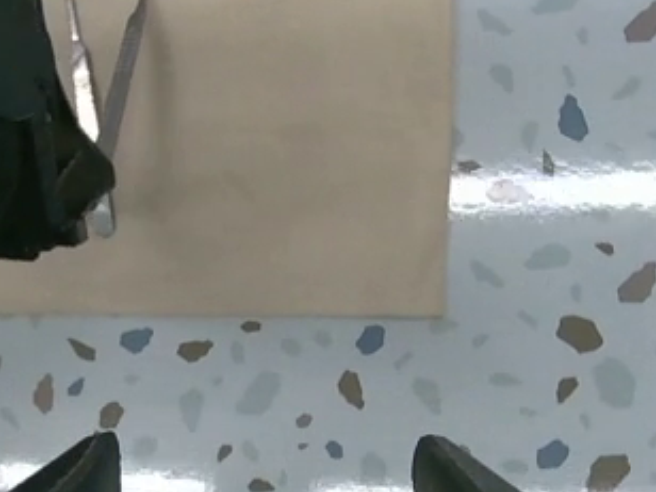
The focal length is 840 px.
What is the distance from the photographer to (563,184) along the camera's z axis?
403mm

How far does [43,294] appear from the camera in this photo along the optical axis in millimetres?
435

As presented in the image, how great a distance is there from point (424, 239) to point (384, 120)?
61mm

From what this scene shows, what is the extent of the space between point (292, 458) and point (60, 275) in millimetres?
155

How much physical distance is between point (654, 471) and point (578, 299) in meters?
0.09

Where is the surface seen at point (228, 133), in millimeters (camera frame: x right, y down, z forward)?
(-50, -56, 429)

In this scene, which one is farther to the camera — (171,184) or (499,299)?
(171,184)

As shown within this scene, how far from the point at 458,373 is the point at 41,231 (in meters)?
0.20

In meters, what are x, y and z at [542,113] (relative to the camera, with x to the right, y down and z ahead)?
(0.099, -0.060, 0.409)

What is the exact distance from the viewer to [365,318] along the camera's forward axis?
16.11 inches

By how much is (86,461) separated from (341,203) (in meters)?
0.30

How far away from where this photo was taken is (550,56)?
411 millimetres

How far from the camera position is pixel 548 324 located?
1.302 ft

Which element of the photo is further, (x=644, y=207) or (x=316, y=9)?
(x=316, y=9)

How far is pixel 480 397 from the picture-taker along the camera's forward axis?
397 millimetres

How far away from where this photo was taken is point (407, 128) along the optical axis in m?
0.41

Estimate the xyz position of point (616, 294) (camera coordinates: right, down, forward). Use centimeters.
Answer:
(13.2, 2.3, 39.4)

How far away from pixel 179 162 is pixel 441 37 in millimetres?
141

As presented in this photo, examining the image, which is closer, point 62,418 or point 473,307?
point 473,307

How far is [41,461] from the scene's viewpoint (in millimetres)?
428

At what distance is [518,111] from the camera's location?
411mm
